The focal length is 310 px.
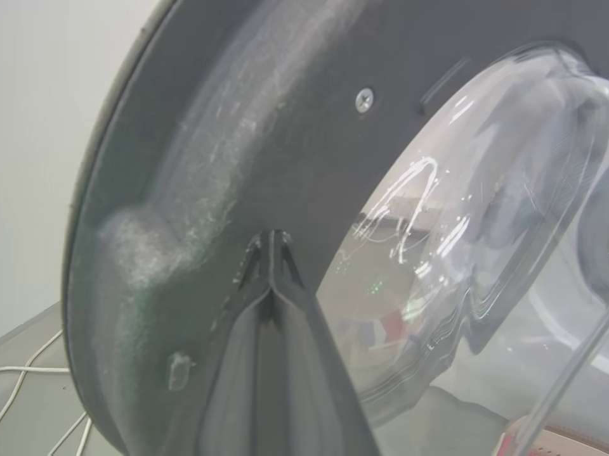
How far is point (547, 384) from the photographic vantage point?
1.644 ft

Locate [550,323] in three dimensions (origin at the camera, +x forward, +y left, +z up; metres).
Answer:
(0.468, -0.360, -0.140)

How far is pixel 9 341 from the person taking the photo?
0.68 meters

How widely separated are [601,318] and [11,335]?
115.4 cm

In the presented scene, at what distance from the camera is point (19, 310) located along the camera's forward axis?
0.67m

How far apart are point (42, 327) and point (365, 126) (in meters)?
0.95

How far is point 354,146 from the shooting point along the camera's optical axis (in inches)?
4.20

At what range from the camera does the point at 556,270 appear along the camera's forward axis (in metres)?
0.44

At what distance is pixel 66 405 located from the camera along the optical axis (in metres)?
0.58

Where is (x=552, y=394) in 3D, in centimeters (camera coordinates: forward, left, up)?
(50.0, -39.0, -26.3)

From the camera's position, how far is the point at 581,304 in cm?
44.4

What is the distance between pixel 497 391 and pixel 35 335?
0.99 m

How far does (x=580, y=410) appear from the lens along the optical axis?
0.50m

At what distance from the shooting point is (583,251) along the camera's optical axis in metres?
0.41

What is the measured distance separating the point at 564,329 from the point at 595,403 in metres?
0.14

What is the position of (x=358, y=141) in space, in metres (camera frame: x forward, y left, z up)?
(0.107, -0.018, 0.029)
